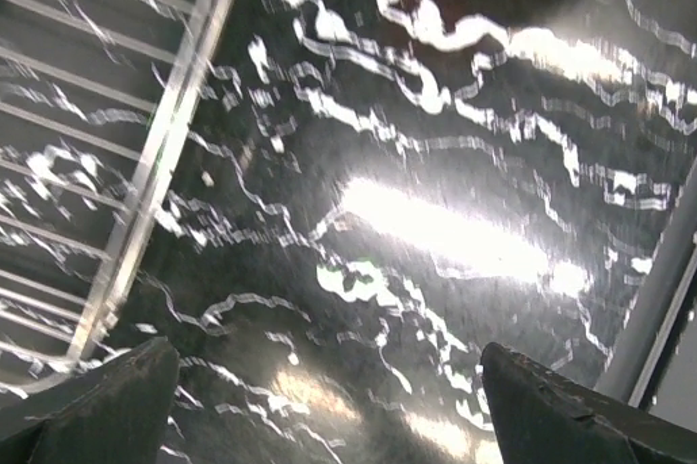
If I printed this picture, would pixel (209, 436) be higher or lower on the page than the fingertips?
Lower.
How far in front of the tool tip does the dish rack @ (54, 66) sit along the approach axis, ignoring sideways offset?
Around 0.226 m.
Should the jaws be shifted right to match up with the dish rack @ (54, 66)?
No.
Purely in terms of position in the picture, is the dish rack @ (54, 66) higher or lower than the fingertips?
Higher.
